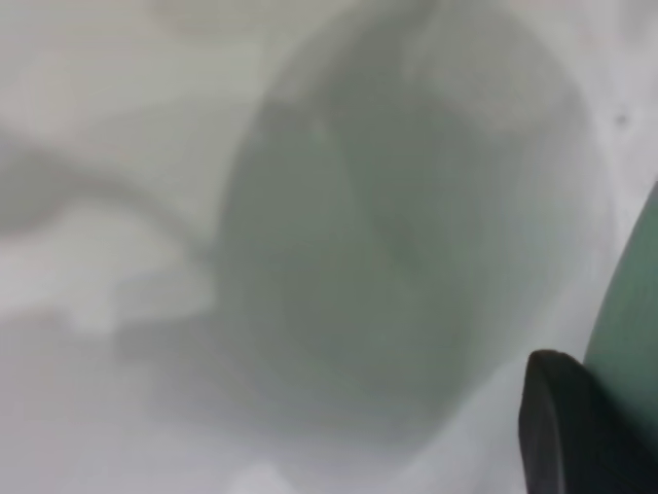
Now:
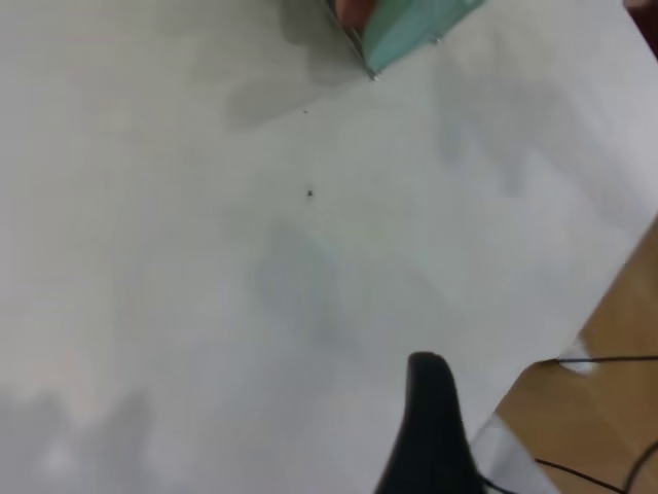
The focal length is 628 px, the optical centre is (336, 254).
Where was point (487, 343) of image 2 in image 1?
out of view
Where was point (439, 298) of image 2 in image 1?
out of view
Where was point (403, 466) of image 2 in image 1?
on the gripper
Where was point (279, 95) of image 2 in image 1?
out of view
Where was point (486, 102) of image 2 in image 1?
out of view
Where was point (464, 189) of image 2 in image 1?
out of view
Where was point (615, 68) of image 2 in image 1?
out of view
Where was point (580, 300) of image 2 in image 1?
out of view
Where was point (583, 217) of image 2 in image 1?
out of view
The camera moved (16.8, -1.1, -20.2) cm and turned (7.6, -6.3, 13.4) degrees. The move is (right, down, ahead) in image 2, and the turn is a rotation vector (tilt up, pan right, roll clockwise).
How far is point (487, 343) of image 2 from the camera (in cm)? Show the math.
Match in image 1: out of view, so can't triangulate
Estimated depth ~ 54.8 cm
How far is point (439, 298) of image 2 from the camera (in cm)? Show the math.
Match in image 1: out of view, so can't triangulate
Estimated depth ~ 53.1 cm
